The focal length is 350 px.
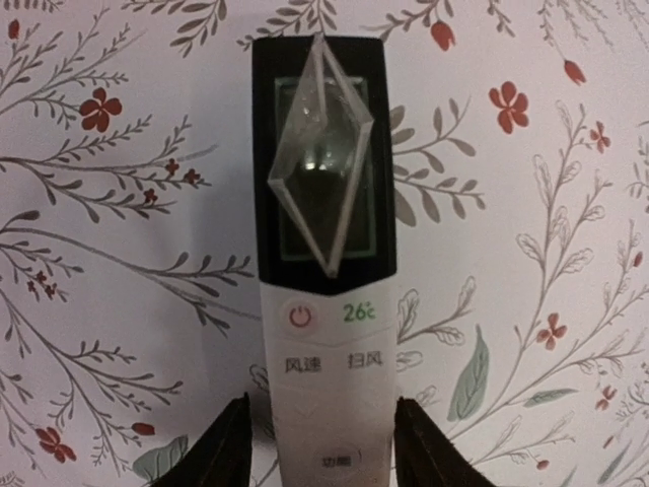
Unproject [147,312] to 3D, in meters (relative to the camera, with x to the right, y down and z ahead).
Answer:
(-0.051, 0.022, 0.091)

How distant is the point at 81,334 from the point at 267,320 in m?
0.07

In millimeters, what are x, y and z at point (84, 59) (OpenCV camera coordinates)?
(-76, -57, 82)

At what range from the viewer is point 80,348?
0.295 ft

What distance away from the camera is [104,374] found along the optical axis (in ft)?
0.30

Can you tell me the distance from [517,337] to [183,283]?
4.24 inches

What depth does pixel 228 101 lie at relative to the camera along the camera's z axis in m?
0.09

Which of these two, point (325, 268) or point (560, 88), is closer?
point (325, 268)

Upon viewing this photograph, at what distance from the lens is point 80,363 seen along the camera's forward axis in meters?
0.09

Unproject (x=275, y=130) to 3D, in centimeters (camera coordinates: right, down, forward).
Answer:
(-0.9, -2.1, 6.5)

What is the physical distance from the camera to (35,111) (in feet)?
0.27

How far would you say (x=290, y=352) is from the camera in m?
0.07

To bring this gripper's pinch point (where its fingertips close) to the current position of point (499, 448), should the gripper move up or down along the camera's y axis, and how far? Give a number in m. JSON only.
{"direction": "down", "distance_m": 0.030}

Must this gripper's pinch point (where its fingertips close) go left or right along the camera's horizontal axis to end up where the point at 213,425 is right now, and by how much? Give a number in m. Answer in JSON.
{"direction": "left", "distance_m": 0.028}

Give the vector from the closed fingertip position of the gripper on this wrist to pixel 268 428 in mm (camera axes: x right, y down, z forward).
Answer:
(-17, 8, 3)

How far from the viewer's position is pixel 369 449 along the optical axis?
7.2cm

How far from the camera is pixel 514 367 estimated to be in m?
0.10

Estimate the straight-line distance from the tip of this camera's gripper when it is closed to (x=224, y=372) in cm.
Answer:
3.2

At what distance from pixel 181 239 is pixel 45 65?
8.1cm

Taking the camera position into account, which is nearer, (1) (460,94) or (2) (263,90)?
(2) (263,90)

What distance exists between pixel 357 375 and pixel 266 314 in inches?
0.93

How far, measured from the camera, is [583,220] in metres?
0.10

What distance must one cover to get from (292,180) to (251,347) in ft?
0.17

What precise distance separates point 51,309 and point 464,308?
13.3cm

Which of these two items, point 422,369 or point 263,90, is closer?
point 263,90
